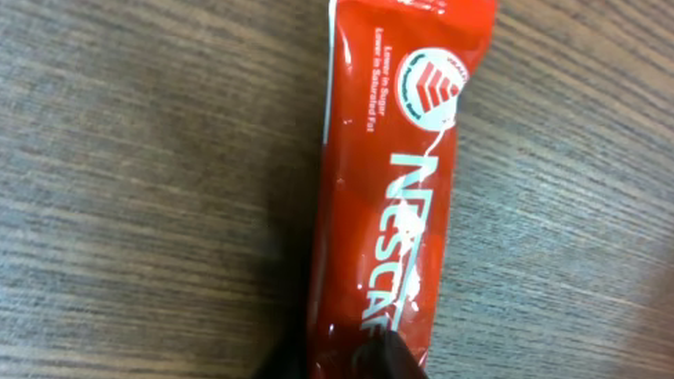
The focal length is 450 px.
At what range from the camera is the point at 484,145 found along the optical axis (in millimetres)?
104

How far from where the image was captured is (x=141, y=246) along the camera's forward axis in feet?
0.28

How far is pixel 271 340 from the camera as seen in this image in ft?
0.32

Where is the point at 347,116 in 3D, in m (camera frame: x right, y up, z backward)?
(0.002, 0.012, -0.077)

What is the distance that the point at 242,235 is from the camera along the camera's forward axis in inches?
3.53

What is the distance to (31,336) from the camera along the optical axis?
0.08 m

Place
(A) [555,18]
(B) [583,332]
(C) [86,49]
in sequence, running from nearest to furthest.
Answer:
(C) [86,49] → (A) [555,18] → (B) [583,332]

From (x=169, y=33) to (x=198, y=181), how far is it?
0.03m

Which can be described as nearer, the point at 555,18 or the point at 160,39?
the point at 160,39

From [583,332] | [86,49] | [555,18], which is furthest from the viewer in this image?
[583,332]

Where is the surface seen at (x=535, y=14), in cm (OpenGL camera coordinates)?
(4.5, 4.0, -10.2)

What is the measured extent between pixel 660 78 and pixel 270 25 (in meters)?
0.10

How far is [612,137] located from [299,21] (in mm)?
88

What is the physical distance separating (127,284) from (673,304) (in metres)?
0.16

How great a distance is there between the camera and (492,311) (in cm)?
11.5

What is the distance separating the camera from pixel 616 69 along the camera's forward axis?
113mm

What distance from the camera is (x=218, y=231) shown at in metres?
0.09

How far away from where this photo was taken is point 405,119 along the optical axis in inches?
3.10

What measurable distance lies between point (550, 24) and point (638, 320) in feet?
0.31

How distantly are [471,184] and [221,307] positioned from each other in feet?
0.20

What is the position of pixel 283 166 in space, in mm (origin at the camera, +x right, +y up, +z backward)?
(-11, 4, -90)

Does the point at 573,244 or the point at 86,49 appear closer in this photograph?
the point at 86,49

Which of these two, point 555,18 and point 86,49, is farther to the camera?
point 555,18
